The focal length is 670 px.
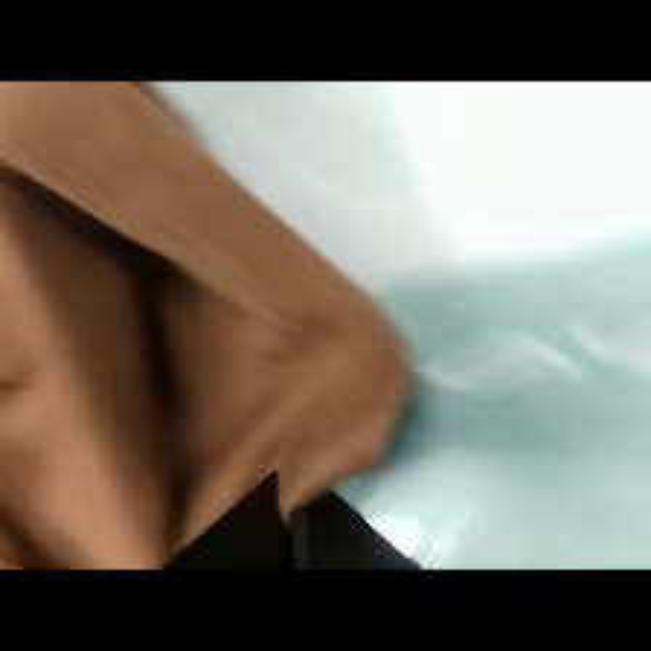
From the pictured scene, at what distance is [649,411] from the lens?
130 millimetres

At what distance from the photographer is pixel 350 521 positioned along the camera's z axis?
15.5 cm

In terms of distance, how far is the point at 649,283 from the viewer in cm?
12.1

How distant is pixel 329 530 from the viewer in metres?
0.149
